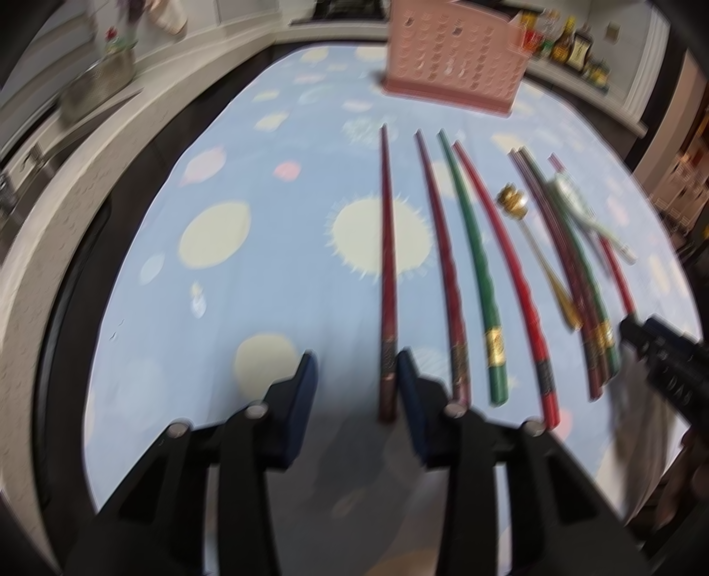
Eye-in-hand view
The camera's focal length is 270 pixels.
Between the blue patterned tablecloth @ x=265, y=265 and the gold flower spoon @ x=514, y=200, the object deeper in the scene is the gold flower spoon.
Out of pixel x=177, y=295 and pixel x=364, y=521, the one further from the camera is pixel x=177, y=295.
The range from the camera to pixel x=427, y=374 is twelve centimetres.
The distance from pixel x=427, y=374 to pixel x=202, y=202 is nineteen centimetres.
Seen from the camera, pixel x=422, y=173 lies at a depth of nineteen centimetres.
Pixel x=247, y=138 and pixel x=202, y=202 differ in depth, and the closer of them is pixel x=202, y=202.
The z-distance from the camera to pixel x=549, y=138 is twenty-six centimetres.
